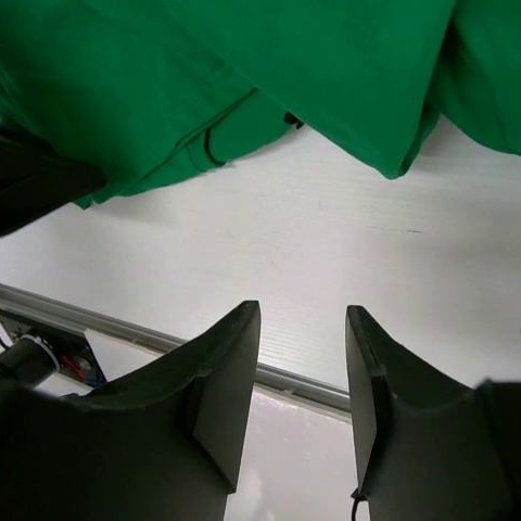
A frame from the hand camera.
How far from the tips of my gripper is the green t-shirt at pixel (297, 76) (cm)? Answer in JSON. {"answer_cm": 9.0}
